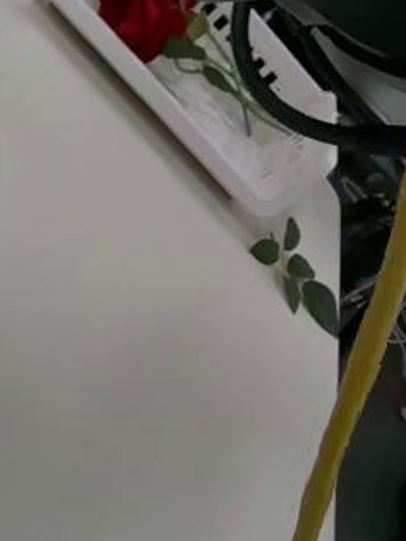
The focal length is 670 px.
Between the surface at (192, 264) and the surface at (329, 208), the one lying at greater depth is the surface at (329, 208).
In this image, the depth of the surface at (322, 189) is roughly one hundred seven centimetres.
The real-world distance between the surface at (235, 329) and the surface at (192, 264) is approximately seven centimetres.
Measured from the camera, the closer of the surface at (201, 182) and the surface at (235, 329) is the surface at (235, 329).
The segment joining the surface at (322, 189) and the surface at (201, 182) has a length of forty centimetres.
